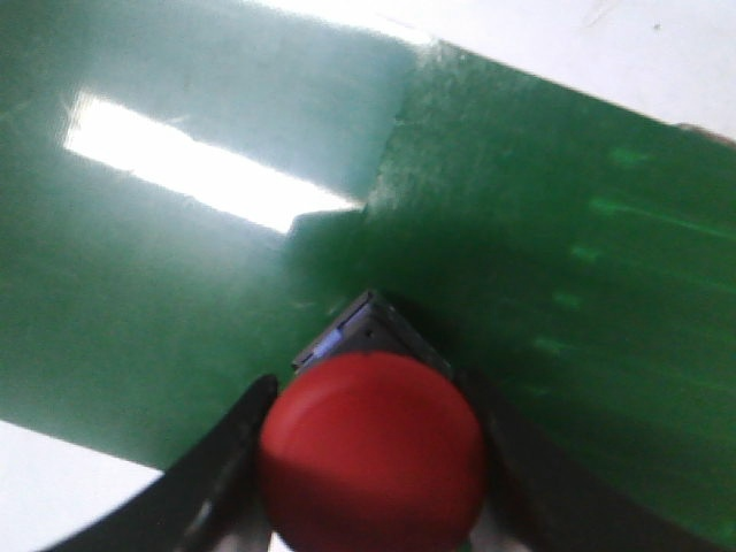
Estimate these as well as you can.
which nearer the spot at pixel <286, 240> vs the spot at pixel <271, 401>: spot at pixel <271, 401>
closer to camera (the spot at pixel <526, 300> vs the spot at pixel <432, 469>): spot at pixel <432, 469>
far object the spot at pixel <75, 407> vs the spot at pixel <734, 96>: spot at pixel <734, 96>
